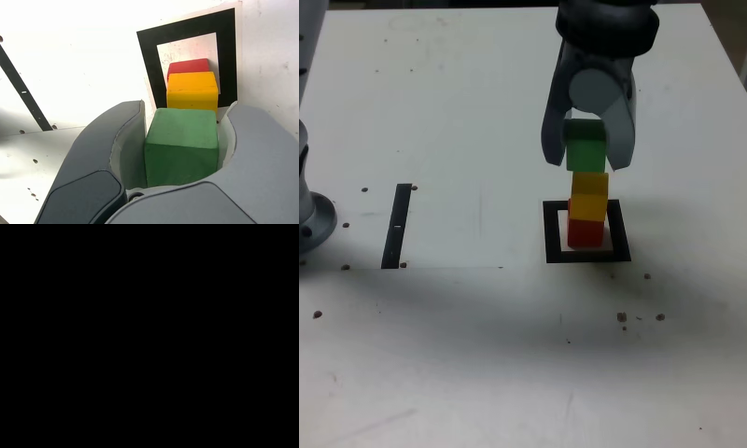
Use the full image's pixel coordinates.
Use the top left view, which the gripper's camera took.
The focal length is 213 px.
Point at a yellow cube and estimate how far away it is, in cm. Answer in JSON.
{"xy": [192, 91], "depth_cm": 17.2}
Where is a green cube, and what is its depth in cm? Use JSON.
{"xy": [181, 145], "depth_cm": 10.9}
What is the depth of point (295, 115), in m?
0.247
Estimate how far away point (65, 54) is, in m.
0.252
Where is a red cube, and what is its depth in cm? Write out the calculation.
Position in the image: (189, 66)
Edges: (167, 71), (209, 63)
Span in the image = √((209 - 167)² + (71 - 63)²) = 43 px
Actual span ≈ 4.3 cm
Distance from the camera = focal length · actual span / span in the image = 213 · 4.3 / 43 = 21.3 cm
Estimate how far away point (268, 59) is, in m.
0.218
